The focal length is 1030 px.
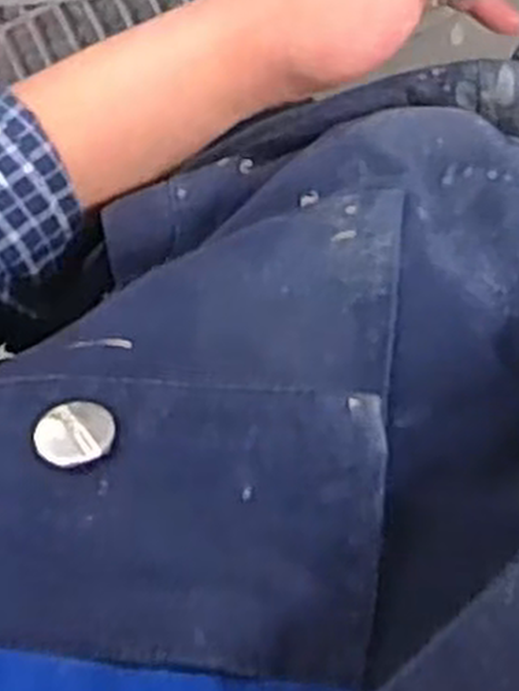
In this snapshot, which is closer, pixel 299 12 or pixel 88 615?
pixel 88 615

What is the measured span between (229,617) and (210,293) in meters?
0.094

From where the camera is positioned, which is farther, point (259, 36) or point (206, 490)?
point (259, 36)

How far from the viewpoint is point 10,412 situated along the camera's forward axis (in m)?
0.205

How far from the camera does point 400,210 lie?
0.909 feet

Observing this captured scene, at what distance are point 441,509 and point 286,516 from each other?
0.040 m

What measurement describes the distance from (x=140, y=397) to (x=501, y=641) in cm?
8.4

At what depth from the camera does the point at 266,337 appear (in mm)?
238

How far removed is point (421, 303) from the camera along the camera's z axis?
25.2 centimetres

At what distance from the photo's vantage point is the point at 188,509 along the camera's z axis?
7.50 inches

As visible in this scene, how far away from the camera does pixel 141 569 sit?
184 mm

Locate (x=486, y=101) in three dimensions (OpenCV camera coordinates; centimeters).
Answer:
(9.9, -10.6, 43.4)

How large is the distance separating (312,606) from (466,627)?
0.032 m

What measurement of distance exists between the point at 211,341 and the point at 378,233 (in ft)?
0.199

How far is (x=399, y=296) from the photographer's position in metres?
0.253

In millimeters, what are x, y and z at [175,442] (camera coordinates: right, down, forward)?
(-15, 18, 200)

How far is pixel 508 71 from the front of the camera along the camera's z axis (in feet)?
1.421

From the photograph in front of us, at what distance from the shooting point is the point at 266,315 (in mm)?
246

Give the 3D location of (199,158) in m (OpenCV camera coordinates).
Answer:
(-0.021, -0.066, 0.360)

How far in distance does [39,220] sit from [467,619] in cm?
22.7
